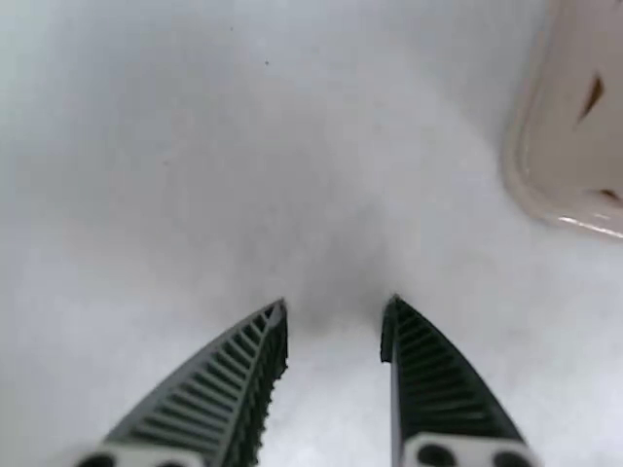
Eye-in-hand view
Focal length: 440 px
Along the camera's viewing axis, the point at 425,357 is 10.1 cm out.
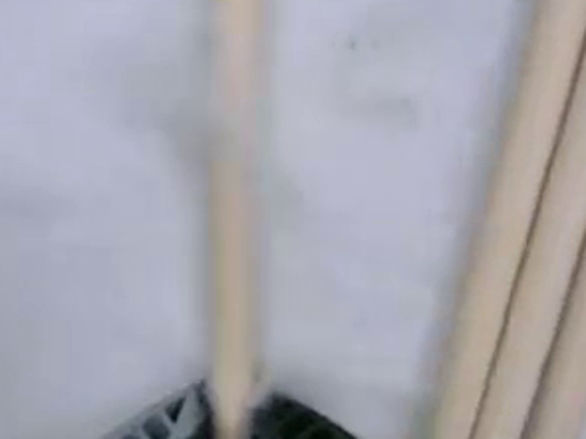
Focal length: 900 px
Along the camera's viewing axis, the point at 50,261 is 12.6 cm out.
